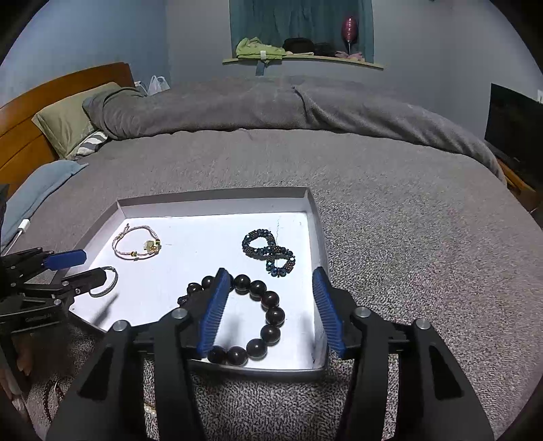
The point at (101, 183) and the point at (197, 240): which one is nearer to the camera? the point at (197, 240)
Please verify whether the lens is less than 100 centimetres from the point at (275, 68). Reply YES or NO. NO
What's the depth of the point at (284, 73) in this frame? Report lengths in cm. 168.6 centimetres
